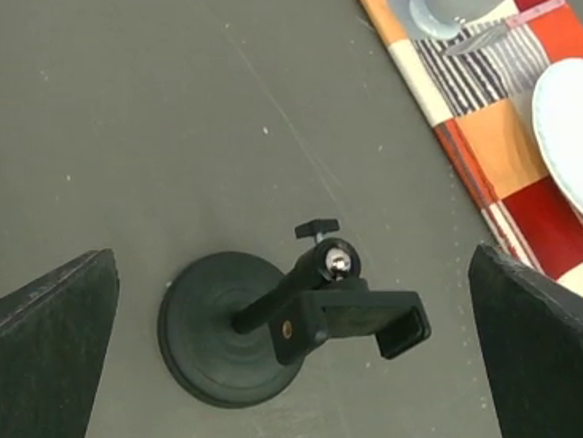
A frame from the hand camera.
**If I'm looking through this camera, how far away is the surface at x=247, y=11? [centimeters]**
~57.2 centimeters

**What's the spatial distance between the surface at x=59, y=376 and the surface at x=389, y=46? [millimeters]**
~557 millimeters

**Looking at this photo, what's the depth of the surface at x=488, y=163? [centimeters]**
~61.1 centimeters

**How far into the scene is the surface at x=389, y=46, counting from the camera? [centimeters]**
~61.6 centimeters

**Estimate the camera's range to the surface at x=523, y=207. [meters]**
~0.611 meters

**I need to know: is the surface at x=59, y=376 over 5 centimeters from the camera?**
Yes

